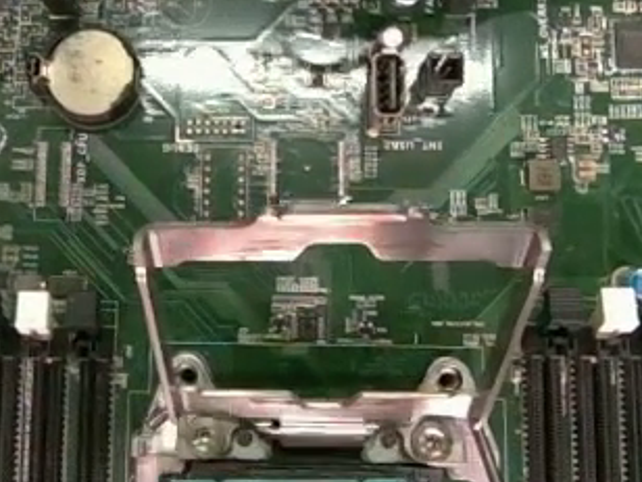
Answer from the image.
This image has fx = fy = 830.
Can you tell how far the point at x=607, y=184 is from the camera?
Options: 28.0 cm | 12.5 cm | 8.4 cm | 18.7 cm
18.7 cm
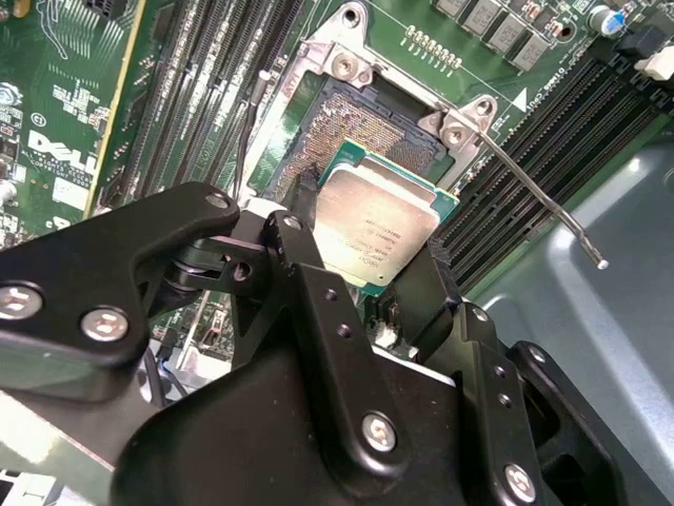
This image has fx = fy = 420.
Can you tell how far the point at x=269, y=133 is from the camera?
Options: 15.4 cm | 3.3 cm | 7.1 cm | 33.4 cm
15.4 cm
